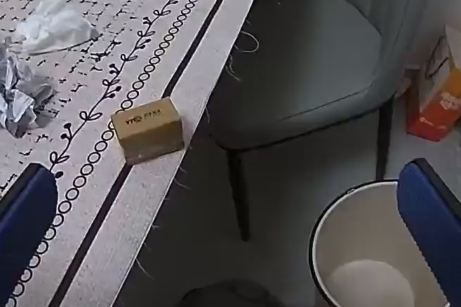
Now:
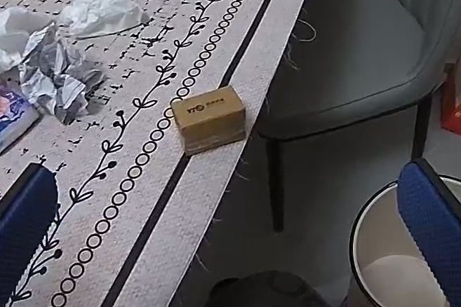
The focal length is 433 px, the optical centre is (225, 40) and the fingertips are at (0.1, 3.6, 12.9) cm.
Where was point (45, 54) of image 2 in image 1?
out of view
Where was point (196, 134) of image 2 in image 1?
[135, 144]
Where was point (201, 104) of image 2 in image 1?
[139, 116]
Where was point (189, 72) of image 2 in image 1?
[133, 85]
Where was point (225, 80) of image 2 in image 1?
[167, 92]
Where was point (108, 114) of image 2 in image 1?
[56, 127]
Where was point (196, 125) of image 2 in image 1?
[134, 135]
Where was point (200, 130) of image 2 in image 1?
[138, 140]
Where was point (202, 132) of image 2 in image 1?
[140, 142]
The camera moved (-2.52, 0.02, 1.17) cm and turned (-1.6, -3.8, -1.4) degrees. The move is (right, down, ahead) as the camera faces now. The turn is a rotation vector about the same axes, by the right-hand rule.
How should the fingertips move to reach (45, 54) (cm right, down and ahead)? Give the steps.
Same point in image 1: out of view, so can't triangulate
Depth ≈ 32.6 cm
Right of the camera ≈ -14.5 cm
Down from the camera ≈ 1.1 cm
From the fingertips = (right, down, depth) − fingertips = (-14.5, 1.1, 32.6) − (0.1, 3.6, 12.9) = (-14.6, -2.5, 19.7) cm
Would the fingertips close on that exact spot? no
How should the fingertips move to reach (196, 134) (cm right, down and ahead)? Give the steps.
Same point in image 1: (135, 144)
Lens distortion: too large to triangulate
Depth ≈ 28.2 cm
Right of the camera = (x − centre x) × depth ÷ focal length = (196 − 225) × 28.2 ÷ 433 = -1.9 cm
Down from the camera = (y − centre y) × depth ÷ focal length = (134 − 40) × 28.2 ÷ 433 = 6.1 cm
From the fingertips = (right, down, depth) − fingertips = (-1.9, 6.1, 28.2) − (0.1, 3.6, 12.9) = (-2.0, 2.5, 15.3) cm
Would the fingertips close on that exact spot? no
